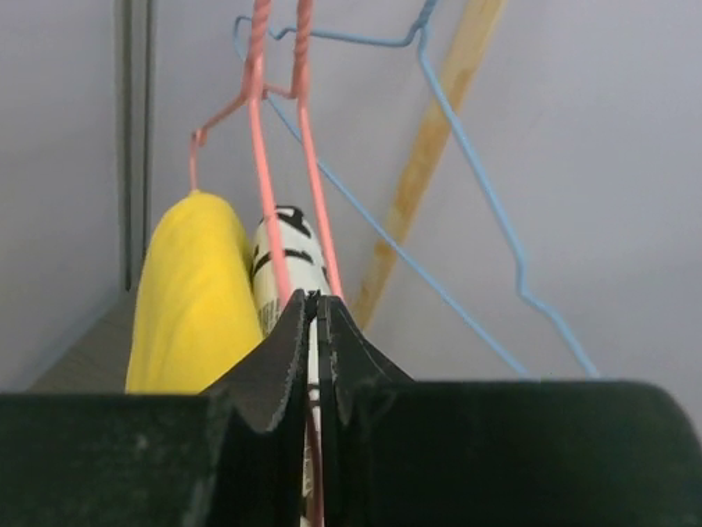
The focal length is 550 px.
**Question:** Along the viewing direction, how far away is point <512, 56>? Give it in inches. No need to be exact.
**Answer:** 18 inches.

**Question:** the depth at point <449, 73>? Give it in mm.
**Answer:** 447 millimetres.

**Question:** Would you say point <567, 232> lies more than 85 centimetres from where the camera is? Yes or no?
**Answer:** No.

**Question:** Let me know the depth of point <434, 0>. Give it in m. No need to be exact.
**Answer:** 0.44 metres.

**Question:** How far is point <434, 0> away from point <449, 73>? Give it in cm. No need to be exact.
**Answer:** 6 centimetres.

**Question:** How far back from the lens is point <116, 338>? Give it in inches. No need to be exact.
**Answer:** 26 inches.

